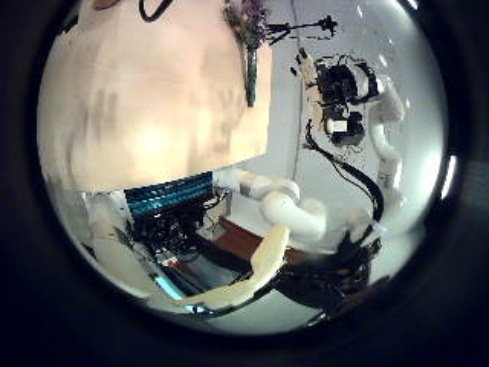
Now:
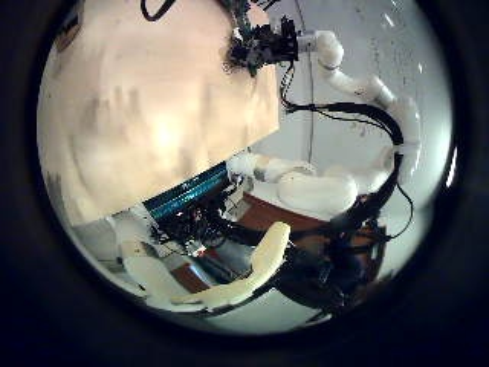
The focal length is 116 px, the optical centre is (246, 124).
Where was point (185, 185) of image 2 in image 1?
[169, 187]
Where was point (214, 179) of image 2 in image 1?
[198, 189]
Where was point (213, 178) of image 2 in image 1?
[197, 186]
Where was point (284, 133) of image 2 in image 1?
[271, 159]
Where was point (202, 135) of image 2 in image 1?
[199, 141]
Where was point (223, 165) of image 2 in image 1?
[210, 176]
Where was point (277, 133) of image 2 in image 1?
[265, 157]
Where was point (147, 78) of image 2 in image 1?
[166, 76]
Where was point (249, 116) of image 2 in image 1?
[242, 135]
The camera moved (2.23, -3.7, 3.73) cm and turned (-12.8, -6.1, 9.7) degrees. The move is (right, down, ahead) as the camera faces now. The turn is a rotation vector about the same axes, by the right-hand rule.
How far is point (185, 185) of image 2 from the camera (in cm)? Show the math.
Same point in image 1: (169, 187)
Lens distortion: too large to triangulate
Depth ≈ 32.4 cm
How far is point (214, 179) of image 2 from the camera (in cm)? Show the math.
Same point in image 1: (198, 189)
Lens distortion: too large to triangulate
Depth ≈ 40.4 cm
